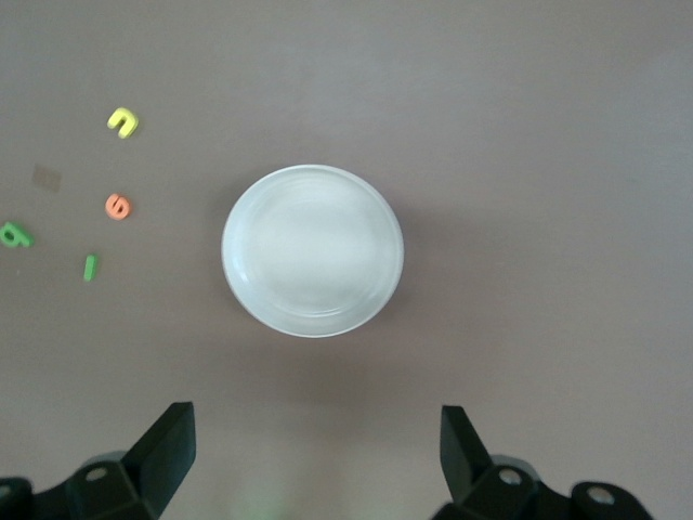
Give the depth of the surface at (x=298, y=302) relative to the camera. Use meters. ~0.500 meters.
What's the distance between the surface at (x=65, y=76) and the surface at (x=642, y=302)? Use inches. ~27.7 inches.
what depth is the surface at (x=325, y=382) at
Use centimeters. ~53.8 centimeters.
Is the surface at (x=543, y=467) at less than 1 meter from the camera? Yes.
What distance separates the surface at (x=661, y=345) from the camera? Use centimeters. ~52.1 centimeters.
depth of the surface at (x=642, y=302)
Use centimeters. ~50.5 centimeters.
